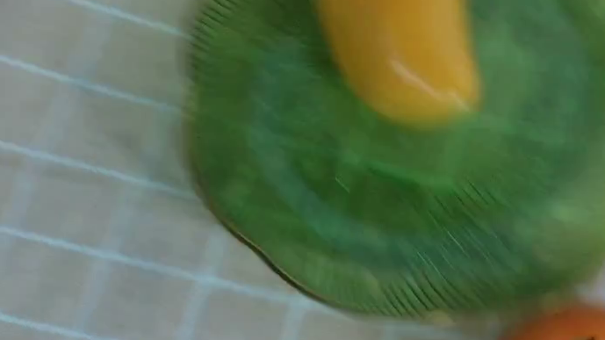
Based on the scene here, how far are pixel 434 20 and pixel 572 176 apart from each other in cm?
10.5

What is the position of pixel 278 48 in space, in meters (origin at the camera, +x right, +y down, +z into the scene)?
(-0.011, -0.056, 0.369)

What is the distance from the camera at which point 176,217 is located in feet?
1.231

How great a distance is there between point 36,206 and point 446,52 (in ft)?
0.650

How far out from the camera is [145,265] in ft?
1.214

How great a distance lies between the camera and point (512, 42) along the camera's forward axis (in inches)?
15.64

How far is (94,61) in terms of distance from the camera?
0.385 m

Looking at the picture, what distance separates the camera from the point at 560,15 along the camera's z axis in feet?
1.286

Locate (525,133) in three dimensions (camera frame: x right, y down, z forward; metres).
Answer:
(0.106, -0.017, 0.382)

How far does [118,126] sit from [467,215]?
16.8 centimetres

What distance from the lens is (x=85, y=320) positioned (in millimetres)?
364

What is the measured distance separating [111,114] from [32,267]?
8.0 cm

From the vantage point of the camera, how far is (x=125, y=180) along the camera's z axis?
1.234 ft

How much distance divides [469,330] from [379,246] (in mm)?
70

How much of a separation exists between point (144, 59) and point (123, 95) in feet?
0.066

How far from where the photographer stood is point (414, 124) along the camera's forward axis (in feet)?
1.161

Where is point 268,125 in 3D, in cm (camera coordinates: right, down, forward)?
(-1.5, -2.0, 36.1)

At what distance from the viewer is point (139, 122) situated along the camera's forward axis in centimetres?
38.2
